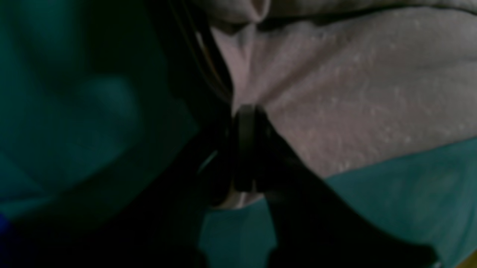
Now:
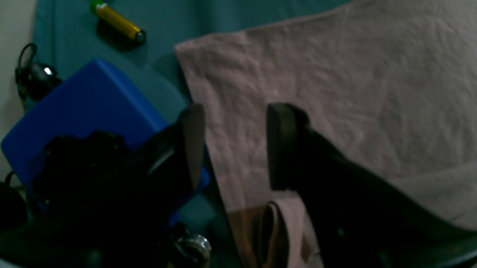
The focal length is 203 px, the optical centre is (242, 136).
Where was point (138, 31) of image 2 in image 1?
out of view
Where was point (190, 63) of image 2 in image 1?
out of view
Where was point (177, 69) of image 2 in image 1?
out of view
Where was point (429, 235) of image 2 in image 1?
on the gripper
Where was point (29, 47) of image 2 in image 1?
out of view
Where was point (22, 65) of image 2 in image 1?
out of view
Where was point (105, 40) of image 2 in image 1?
out of view
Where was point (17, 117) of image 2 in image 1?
out of view
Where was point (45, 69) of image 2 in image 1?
out of view
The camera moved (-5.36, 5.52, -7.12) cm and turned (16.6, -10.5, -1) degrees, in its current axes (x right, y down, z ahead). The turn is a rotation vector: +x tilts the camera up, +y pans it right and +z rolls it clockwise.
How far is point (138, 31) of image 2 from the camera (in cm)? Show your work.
In image 1: out of view, so can't triangulate
Depth by eye: about 17.4 cm
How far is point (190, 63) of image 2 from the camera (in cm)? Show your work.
In image 1: out of view, so can't triangulate
Depth by eye: about 18.0 cm
